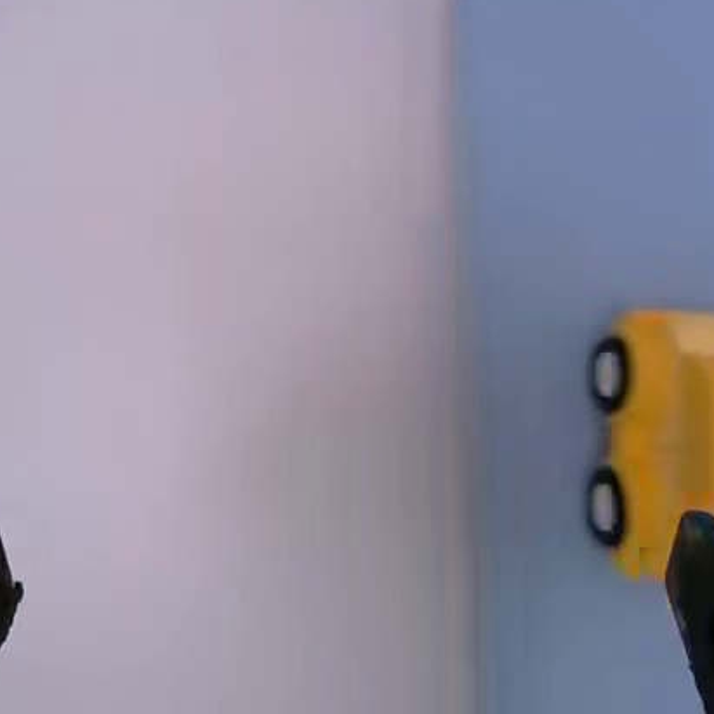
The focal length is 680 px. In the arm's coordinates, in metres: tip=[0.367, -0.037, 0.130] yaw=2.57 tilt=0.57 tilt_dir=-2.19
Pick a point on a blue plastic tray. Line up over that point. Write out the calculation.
Blue plastic tray: pixel (631, 106)
Spot straight below the gripper: (329, 448)
Offset right in the picture ≈ 0.124 m
Offset up in the picture ≈ 0.134 m
Picture right, in the arm's axes = (cos(yaw), sin(yaw)) = (cos(2.57), sin(2.57)) = (-0.841, 0.541)
Picture up, in the arm's axes = (-sin(yaw), cos(yaw)) = (-0.541, -0.841)
Move = offset right * picture right + offset up * picture up = 0.124 * (-0.841, 0.541) + 0.134 * (-0.541, -0.841) = (-0.177, -0.046) m
Target = tip + move = (0.367, -0.037) + (-0.177, -0.046) = (0.190, -0.083) m
Distance to move = sqrt((-0.177)^2 + (-0.046)^2) = 0.183 m
Lined up before the move (within 0.02 m)? 0.183 >= 0.02, so no
